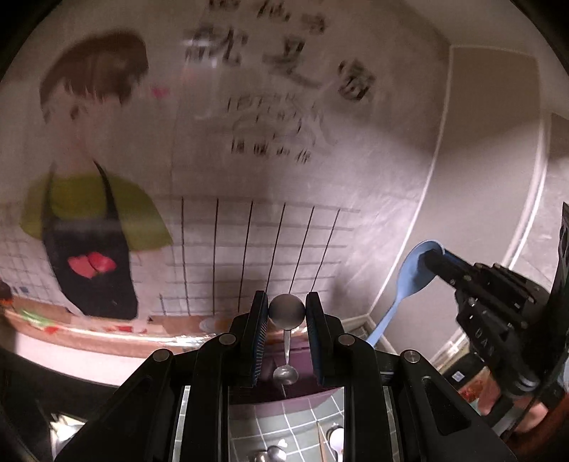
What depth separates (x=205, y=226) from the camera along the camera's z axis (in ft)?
0.816

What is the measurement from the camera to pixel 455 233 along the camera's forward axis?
28.2 cm

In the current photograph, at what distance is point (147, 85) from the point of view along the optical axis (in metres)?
0.145

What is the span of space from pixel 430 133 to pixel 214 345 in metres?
0.410

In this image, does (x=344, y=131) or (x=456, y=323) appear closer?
(x=344, y=131)

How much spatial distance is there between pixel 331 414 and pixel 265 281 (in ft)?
0.916

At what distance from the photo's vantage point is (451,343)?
28.3 centimetres

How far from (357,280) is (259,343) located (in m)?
0.349

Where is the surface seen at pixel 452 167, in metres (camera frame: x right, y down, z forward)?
(0.284, -0.123, 0.277)

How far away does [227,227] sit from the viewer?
258mm

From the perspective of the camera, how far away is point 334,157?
25.6 cm

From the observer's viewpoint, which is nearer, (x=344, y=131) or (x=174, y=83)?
(x=174, y=83)

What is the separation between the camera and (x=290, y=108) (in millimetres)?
208

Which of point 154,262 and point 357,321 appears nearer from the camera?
point 154,262

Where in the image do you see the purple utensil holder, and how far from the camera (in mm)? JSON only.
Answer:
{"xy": [295, 391], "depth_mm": 249}

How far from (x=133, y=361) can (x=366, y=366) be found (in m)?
0.437

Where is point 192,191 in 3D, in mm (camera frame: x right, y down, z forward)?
(-103, -54, 222)

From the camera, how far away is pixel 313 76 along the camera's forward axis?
0.638 ft

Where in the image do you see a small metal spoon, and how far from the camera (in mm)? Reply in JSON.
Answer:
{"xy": [287, 313], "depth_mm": 111}
